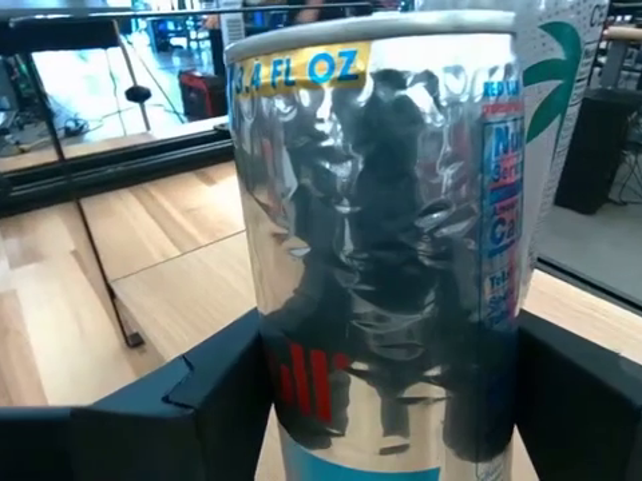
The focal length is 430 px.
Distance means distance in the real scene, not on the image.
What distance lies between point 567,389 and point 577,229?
232.5 cm

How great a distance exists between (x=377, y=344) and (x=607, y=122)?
2.364 metres

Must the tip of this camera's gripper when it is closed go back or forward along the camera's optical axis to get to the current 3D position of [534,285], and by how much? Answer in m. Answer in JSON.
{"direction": "forward", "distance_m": 0.132}

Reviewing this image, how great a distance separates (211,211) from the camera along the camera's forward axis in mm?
429

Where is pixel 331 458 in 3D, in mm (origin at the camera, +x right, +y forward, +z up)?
(2, 79, -40)

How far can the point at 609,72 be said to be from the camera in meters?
2.190

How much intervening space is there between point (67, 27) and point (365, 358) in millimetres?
890

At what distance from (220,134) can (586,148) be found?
2.074 meters

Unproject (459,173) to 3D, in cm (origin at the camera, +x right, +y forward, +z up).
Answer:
(2.1, 6.4, 1.0)

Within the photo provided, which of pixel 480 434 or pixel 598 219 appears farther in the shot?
pixel 598 219

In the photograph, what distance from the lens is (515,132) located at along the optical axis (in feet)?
0.224

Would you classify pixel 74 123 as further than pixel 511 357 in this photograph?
Yes

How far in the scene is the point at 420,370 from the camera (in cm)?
7.1

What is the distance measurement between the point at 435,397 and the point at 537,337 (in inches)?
0.98

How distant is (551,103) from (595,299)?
5.94 inches

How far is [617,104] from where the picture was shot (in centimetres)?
188.4

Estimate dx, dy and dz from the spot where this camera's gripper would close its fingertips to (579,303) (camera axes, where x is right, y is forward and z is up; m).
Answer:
(0.123, 0.117, -0.016)

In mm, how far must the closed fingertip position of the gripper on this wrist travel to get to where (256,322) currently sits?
36

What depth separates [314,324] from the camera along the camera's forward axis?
0.073 metres

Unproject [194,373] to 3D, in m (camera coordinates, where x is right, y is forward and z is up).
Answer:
(-0.020, 0.069, -0.021)

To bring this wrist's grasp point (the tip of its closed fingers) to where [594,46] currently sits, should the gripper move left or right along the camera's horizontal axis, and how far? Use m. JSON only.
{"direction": "right", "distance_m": 0.063}

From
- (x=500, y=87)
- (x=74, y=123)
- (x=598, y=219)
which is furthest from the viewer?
(x=74, y=123)

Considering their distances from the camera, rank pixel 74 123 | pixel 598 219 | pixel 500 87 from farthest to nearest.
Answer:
pixel 74 123 → pixel 598 219 → pixel 500 87

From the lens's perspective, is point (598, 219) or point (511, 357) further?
point (598, 219)

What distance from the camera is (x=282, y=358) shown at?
0.081 metres

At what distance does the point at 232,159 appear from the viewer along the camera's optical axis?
543 mm

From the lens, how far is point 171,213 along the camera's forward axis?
16.86 inches
